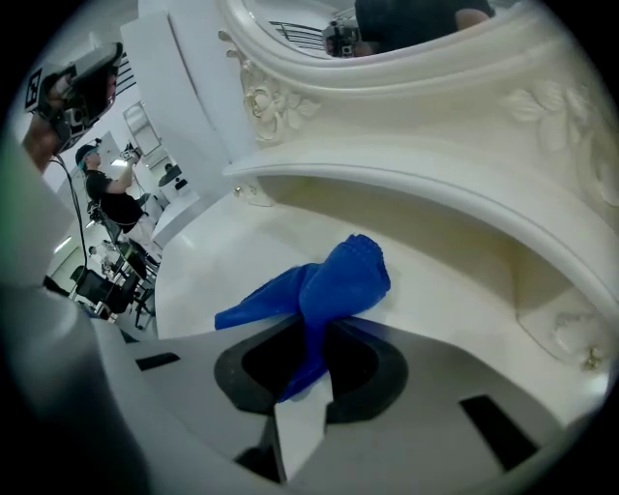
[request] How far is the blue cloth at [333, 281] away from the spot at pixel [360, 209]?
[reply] 148 millimeters
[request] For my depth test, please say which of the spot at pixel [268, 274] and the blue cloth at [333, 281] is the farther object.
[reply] The spot at pixel [268, 274]
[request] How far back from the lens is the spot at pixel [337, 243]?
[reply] 180 millimeters
